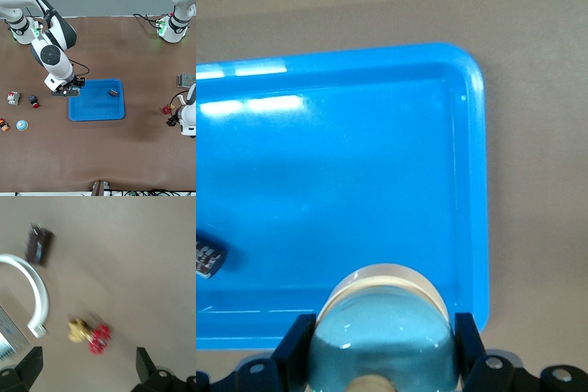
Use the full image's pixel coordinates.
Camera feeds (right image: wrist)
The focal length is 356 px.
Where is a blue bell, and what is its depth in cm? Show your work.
Position in the image: (380, 321)
Edges: (311, 340), (454, 340)
Size in the image = 454 - 311 = 143 px
Actual size ≈ 5.3 cm
Depth = focal length · actual size / size in the image = 356 · 5.3 / 143 = 13.2 cm
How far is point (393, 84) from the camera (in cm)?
30.6
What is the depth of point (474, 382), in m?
0.101
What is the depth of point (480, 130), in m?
0.282
